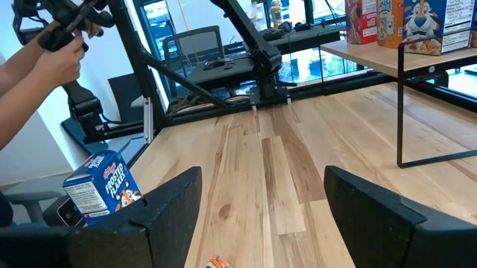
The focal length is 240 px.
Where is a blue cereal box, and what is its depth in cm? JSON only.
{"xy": [100, 186], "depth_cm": 29.6}
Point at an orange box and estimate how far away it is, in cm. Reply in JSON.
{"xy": [390, 17], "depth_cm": 41.7}
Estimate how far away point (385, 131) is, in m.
0.467
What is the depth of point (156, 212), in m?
0.065
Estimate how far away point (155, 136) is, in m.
0.742
